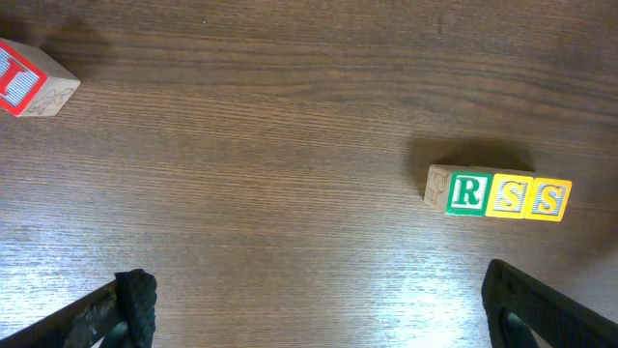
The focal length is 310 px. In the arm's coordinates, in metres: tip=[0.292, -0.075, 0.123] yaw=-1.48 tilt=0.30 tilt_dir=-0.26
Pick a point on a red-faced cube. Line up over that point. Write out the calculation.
Red-faced cube: at (40, 85)
Where the gripper would land: (288, 189)
Offset right in the image ≈ -0.136 m
Offset up in the image ≈ 0.067 m
Image right, in the arm's axes = (cos(yaw), sin(yaw)) = (cos(-1.48), sin(-1.48)) = (0.091, -0.996)
Image up, in the arm's axes = (-sin(yaw), cos(yaw)) = (0.996, 0.091)
Move = offset right × image right + offset up × image up = -0.136 × (0.091, -0.996) + 0.067 × (0.996, 0.091) = (0.054, 0.142) m
Goal = tip + move = (0.292, -0.075) + (0.054, 0.142) = (0.346, 0.067) m
Length of the move = √(0.054² + 0.142²) = 0.152 m
Lined up to begin with (within 0.02 m)? 0.152 ≥ 0.02, so no
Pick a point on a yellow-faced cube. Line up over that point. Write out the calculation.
Yellow-faced cube: at (512, 188)
Where the gripper would land: (288, 189)
Offset right in the image ≈ 0.151 m
Offset up in the image ≈ 0.006 m
Image right, in the arm's axes = (cos(yaw), sin(yaw)) = (cos(-1.48), sin(-1.48)) = (0.091, -0.996)
Image up, in the arm's axes = (-sin(yaw), cos(yaw)) = (0.996, 0.091)
Move = offset right × image right + offset up × image up = 0.151 × (0.091, -0.996) + 0.006 × (0.996, 0.091) = (0.020, -0.150) m
Goal = tip + move = (0.292, -0.075) + (0.020, -0.150) = (0.312, -0.225) m
Length of the move = √(0.020² + (-0.150)²) = 0.151 m
Lined up to begin with (within 0.02 m)? 0.151 ≥ 0.02, so no
